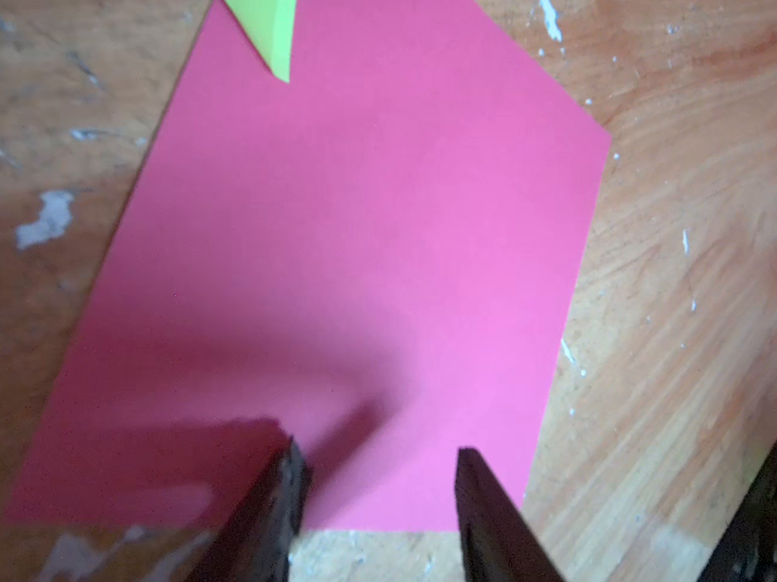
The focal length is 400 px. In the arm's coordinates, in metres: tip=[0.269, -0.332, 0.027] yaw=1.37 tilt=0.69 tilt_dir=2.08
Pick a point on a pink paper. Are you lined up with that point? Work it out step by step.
Pink paper: at (349, 243)
Where the gripper would land if it went straight down: (348, 454)
Error right in the picture: about 0.000 m
Error up in the picture: about 0.051 m
Picture right, in the arm's axes = (cos(yaw), sin(yaw)) = (cos(1.37), sin(1.37)) = (0.199, 0.980)
Picture up, in the arm's axes = (-sin(yaw), cos(yaw)) = (-0.980, 0.199)
Move = error right * picture right + error up * picture up = 0.000 * (0.199, 0.980) + 0.051 * (-0.980, 0.199) = (-0.050, 0.010) m
Goal = tip + move = (0.269, -0.332) + (-0.050, 0.010) = (0.219, -0.322) m
Length of the move = sqrt((-0.050)^2 + 0.010^2) = 0.051 m
Lined up (within 0.02 m)? 0.051 >= 0.02, so no
